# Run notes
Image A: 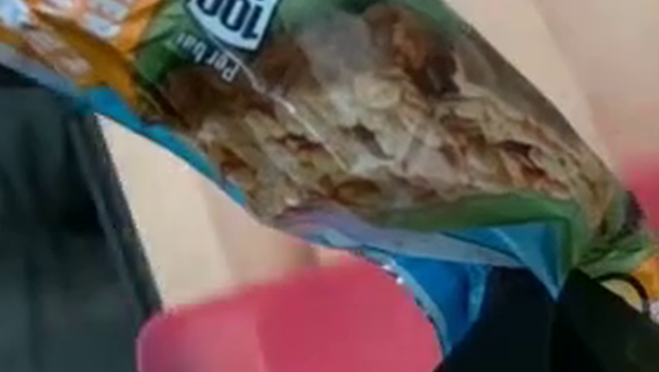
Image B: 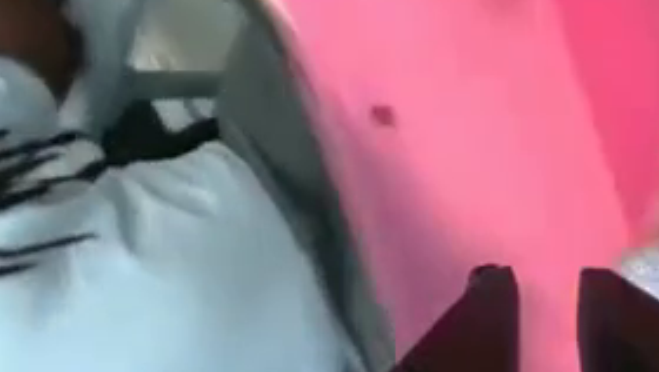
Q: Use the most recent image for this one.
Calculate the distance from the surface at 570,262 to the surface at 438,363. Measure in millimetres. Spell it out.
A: one hundred forty-eight millimetres
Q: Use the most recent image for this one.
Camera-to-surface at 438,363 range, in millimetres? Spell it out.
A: seventy-three millimetres
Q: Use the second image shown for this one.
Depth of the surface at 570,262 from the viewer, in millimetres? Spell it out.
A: two hundred nine millimetres
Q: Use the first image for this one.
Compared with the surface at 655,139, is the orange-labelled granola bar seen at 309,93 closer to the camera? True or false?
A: true
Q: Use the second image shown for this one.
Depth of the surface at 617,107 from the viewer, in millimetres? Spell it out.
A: one hundred eighty-one millimetres
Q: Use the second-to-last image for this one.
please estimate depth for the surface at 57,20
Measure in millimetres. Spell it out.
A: ninety-one millimetres
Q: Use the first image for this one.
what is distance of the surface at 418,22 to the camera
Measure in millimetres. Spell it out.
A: ninety-two millimetres
